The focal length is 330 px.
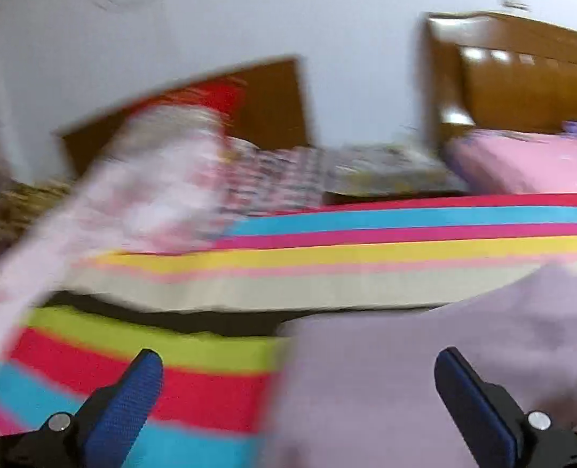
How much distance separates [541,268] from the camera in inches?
11.53

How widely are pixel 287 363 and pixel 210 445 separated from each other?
0.328 ft

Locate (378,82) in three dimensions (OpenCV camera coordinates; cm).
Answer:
(42.6, -74.1, 144.8)

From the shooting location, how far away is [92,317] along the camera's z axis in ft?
1.221

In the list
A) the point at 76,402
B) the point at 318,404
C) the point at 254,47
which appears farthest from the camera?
the point at 254,47

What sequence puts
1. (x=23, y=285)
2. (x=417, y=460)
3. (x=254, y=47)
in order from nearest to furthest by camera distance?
(x=417, y=460), (x=23, y=285), (x=254, y=47)

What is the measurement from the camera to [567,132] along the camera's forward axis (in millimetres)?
1205

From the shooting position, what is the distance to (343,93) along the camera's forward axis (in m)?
1.491

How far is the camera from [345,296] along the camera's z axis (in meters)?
0.364

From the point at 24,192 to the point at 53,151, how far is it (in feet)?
1.164

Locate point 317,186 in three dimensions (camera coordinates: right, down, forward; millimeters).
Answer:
(106, -173, 1201)

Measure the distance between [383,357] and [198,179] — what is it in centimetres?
96.7

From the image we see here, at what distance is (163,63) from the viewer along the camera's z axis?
57.44 inches

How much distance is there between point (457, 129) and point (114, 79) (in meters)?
1.782

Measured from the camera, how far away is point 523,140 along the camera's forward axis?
110.3 cm

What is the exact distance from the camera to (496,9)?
1.135 meters

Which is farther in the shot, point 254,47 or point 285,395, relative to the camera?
point 254,47

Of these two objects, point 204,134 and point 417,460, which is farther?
point 204,134

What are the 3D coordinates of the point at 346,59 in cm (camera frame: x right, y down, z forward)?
(26.8, -83.5, 140.6)

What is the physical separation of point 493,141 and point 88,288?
4.589ft

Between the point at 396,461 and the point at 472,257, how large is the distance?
11.54 inches

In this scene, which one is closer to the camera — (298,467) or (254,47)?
(298,467)

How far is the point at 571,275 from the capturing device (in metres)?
0.277
